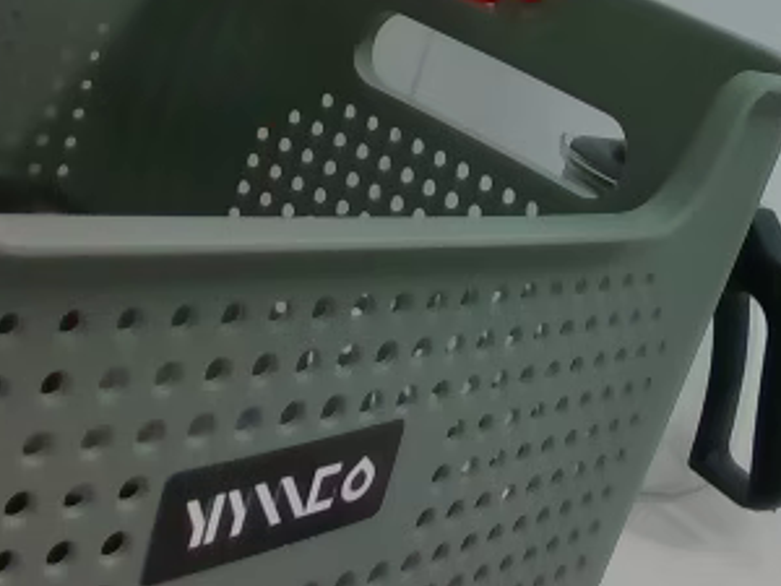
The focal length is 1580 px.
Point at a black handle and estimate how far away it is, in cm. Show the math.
Pixel: (769, 274)
Opposite edges: (737, 505), (780, 224)
Apparent size = √((780 - 737)² + (505 - 224)²) = 284 px
Actual size ≈ 10.5 cm
Depth = focal length × actual size / apparent size = 1580 × 10.5 / 284 = 58.4 cm
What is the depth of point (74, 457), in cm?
24.9
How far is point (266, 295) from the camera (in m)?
0.266
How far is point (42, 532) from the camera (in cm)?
25.1
